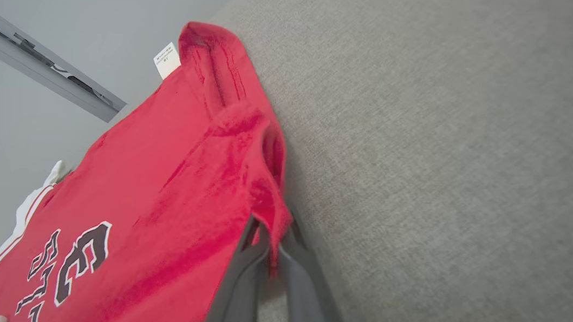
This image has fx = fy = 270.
depth check: the spot at pixel (x=128, y=188) vs the spot at pixel (x=105, y=300), which is farther
The spot at pixel (x=128, y=188)

Camera-to-spot at pixel (x=527, y=309) range?
About 2.6 inches

Depth estimate for the spot at pixel (x=494, y=84), please.
About 3.9 inches

